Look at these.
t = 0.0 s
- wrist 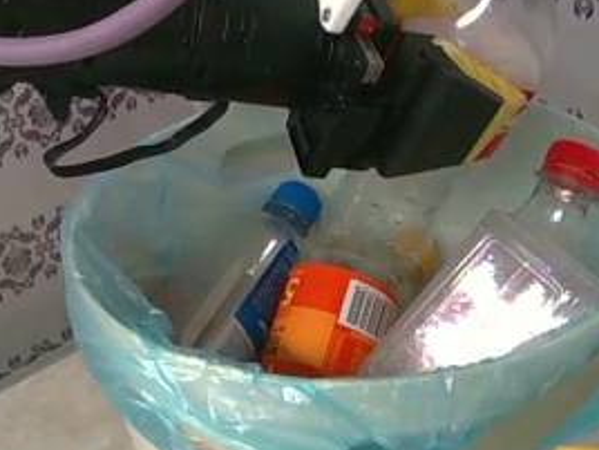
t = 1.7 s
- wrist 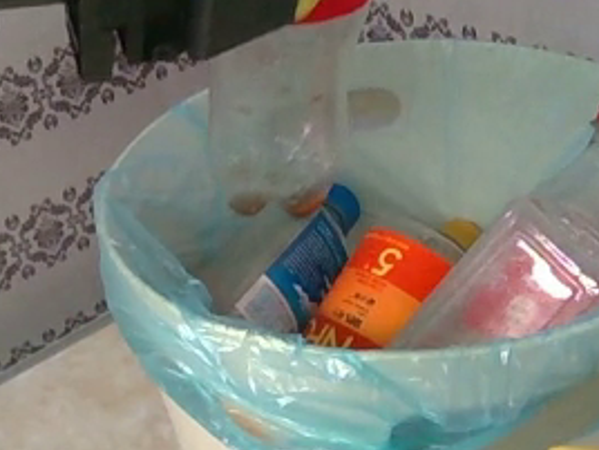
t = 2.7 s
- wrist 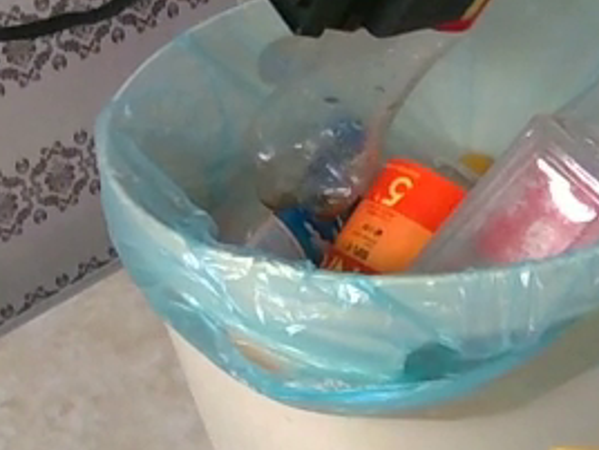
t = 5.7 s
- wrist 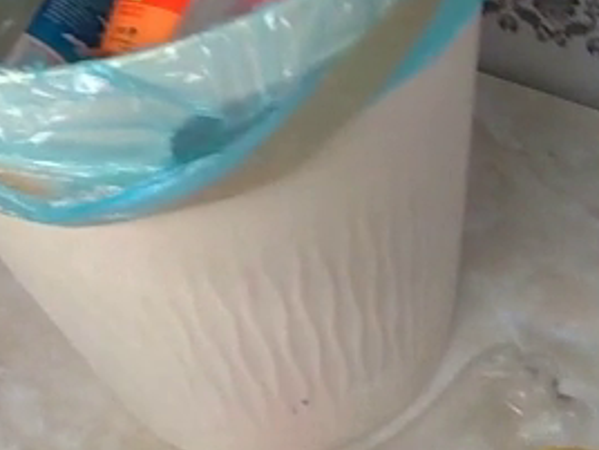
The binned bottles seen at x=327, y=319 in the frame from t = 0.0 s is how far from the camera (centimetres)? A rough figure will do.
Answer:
44 cm from the camera.
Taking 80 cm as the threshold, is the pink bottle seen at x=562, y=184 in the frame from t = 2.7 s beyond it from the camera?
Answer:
No
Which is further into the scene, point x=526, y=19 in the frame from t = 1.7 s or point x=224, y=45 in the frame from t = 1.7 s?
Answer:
Probably point x=526, y=19 in the frame from t = 1.7 s.
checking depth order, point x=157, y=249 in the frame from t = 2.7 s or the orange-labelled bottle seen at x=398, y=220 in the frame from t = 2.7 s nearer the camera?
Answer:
Looks like point x=157, y=249 in the frame from t = 2.7 s.
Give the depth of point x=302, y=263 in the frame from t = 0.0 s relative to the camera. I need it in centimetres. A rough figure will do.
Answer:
Somewhere near 47 cm.
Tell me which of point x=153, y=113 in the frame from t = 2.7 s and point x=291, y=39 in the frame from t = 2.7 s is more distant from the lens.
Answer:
Point x=291, y=39 in the frame from t = 2.7 s, by depth.
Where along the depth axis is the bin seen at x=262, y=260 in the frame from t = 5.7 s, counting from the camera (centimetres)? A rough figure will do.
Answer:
32 cm from the camera.
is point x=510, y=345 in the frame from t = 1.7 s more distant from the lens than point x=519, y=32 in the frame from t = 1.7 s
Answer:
No
